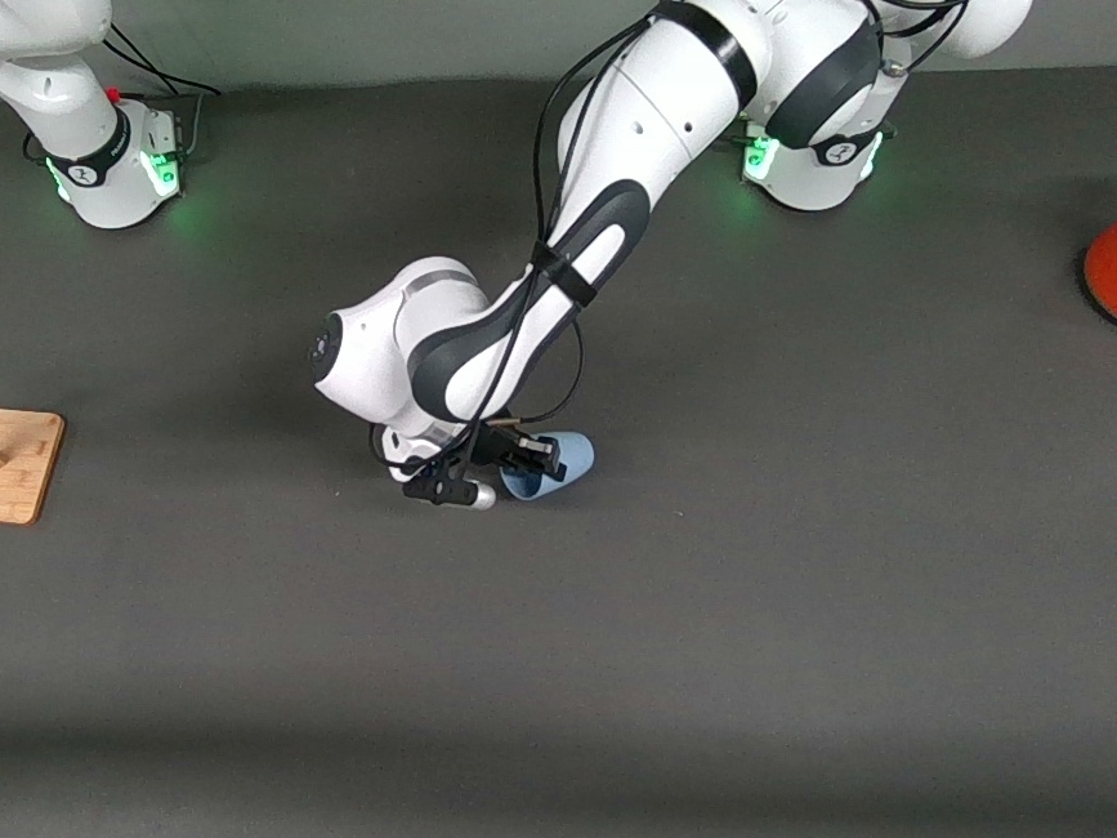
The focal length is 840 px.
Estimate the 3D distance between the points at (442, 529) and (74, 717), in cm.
50.1
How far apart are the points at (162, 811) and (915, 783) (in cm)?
86.3
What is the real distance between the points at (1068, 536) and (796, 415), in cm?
35.0
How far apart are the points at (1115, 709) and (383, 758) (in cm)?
84.6
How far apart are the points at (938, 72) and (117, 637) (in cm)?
145.9
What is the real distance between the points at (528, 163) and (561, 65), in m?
0.195
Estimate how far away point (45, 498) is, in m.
1.118
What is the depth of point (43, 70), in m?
1.044
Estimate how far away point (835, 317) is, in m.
1.164
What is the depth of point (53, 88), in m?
1.048
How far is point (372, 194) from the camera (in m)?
1.257
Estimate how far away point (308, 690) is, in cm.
102.0
